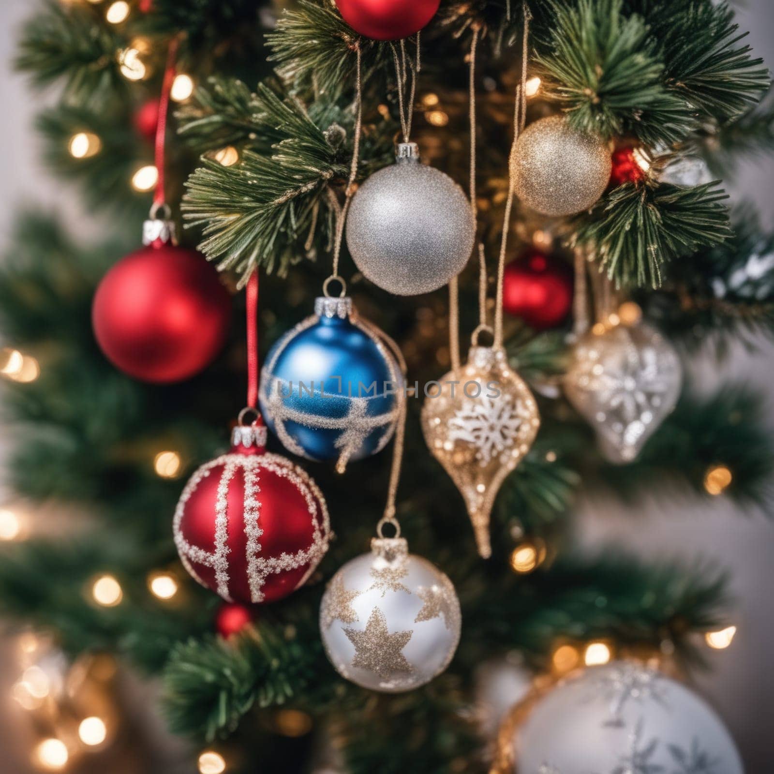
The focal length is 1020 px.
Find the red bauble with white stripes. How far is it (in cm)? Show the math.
Location: (251, 522)
Edges: (245, 426), (256, 603)
Size in the image = √((256 − 245)² + (603 − 426)²) = 177 px
Real size ≈ 8.4 cm
Distance from the camera = focal length × real size ÷ size in the image = 1020 × 8.4 ÷ 177 = 48.4 cm
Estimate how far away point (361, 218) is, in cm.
45.6
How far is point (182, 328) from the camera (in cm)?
53.9
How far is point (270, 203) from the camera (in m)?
0.462
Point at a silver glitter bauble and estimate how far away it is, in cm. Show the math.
Location: (389, 618)
Edges: (383, 538), (395, 691)
Size in the image = √((395 − 383)² + (691 − 538)²) = 153 px
Real size ≈ 7.5 cm
Distance from the camera = focal length × real size ÷ size in the image = 1020 × 7.5 ÷ 153 = 50.0 cm
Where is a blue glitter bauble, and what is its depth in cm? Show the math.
Location: (331, 385)
Edges: (327, 297), (339, 469)
Size in the image = √((339 − 327)² + (469 − 297)²) = 172 px
Real size ≈ 8.2 cm
Distance from the camera = focal length × real size ÷ size in the image = 1020 × 8.2 ÷ 172 = 48.6 cm
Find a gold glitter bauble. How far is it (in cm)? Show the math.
Location: (481, 430)
Edges: (479, 553), (483, 347)
Size in the image = √((483 − 479)² + (553 − 347)²) = 206 px
Real size ≈ 10.2 cm
Distance from the camera = focal length × real size ÷ size in the image = 1020 × 10.2 ÷ 206 = 50.5 cm
